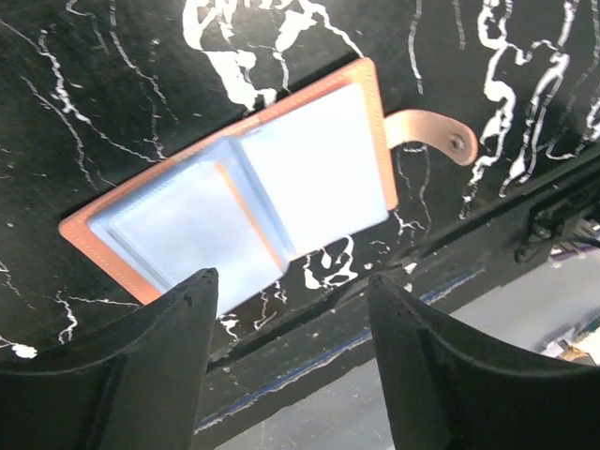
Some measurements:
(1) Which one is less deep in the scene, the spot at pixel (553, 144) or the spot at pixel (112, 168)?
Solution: The spot at pixel (112, 168), by the look of it.
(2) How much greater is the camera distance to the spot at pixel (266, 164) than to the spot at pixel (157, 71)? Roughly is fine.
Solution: It's 4 cm farther away.
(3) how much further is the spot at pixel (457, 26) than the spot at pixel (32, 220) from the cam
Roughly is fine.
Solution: It's 3 cm farther away.
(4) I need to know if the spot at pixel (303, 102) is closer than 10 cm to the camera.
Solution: no
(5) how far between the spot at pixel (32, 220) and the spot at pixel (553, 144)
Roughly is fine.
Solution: Close to 34 cm.
